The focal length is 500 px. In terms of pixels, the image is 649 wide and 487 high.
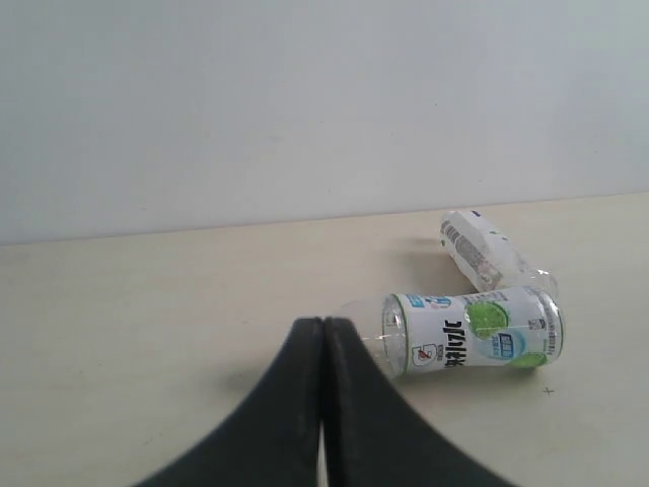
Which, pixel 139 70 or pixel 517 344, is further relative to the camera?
pixel 139 70

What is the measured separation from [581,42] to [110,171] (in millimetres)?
653

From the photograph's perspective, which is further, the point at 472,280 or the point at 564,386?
the point at 472,280

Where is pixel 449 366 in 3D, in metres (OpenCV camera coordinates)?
(0.100, 0.114, 0.394)

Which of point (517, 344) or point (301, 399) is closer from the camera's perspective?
point (301, 399)

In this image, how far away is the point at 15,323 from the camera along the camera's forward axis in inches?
19.32

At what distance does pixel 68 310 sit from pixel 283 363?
48.8cm

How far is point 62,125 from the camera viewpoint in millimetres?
589

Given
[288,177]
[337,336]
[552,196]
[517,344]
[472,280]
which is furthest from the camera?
[552,196]

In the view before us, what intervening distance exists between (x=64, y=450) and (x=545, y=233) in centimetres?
60.7

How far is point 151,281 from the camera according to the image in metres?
0.560

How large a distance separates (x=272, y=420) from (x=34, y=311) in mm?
519

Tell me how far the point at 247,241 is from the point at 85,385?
0.278 meters

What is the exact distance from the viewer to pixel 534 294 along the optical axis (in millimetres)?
405

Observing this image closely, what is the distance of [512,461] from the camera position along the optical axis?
33.7cm

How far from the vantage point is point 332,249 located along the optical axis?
637 mm

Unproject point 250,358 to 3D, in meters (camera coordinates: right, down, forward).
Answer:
(-0.062, 0.120, 0.436)

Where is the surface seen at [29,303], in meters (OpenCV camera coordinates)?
(-0.301, 0.085, 0.519)

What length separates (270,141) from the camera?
0.655m

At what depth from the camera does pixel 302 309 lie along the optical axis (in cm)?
50.7

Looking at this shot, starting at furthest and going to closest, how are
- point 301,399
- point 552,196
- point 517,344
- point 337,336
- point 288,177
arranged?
point 552,196 > point 288,177 > point 517,344 > point 337,336 > point 301,399

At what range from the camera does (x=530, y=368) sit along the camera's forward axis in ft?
1.398

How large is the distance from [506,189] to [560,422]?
46.9 centimetres
